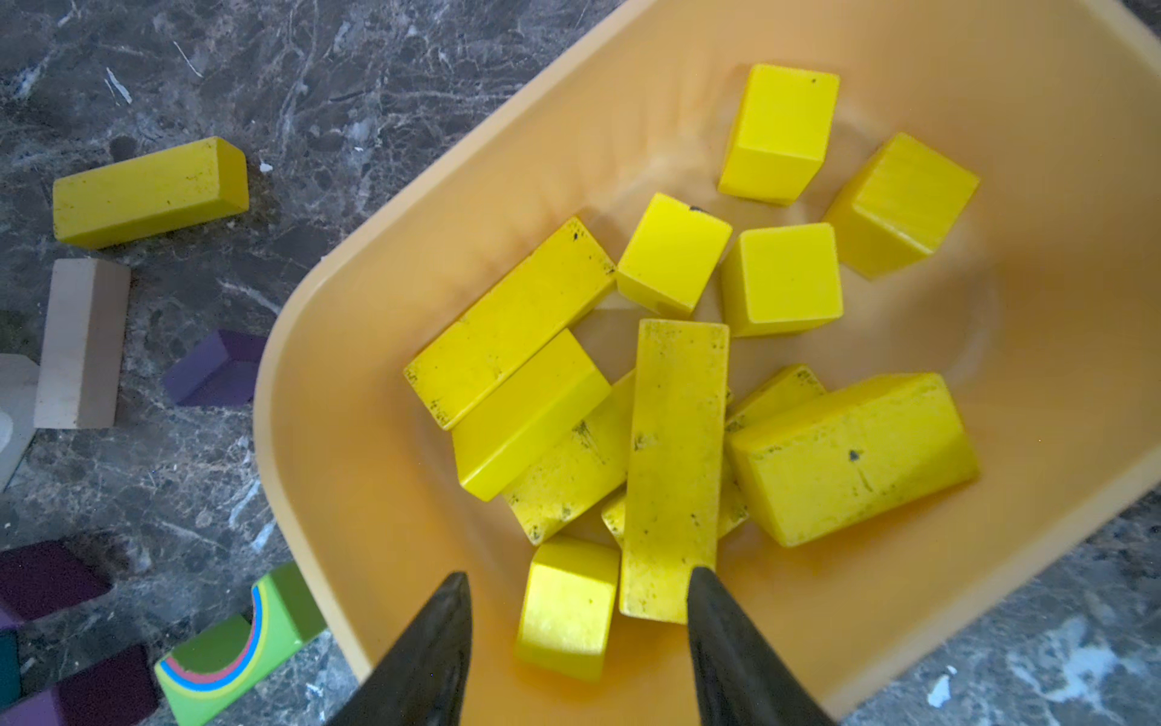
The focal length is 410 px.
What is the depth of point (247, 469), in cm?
18.8
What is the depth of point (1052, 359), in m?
0.126
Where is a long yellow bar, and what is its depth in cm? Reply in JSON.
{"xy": [683, 351], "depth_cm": 13.5}
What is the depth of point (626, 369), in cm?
16.8
